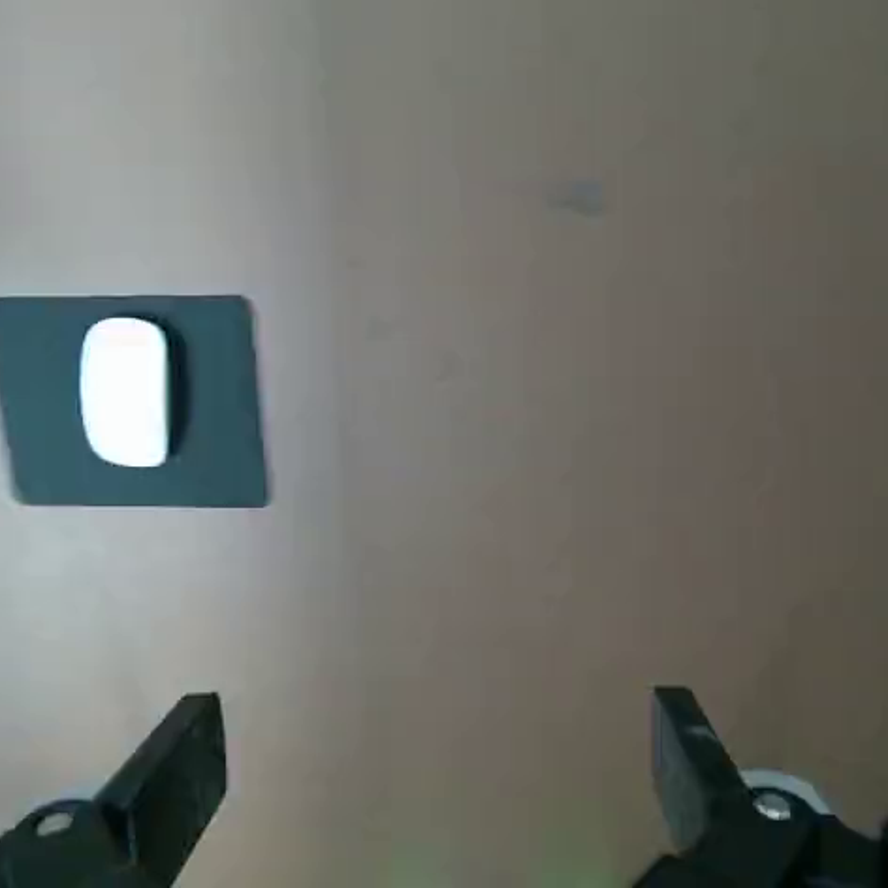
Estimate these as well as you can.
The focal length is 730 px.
Quick question, how long is the mouse? Answer: 0.111 metres.
Not the length, the width: how wide is the mouse? Answer: 0.068 metres.
If I'm looking through this camera, how far away is the mouse? Answer: 0.531 metres.
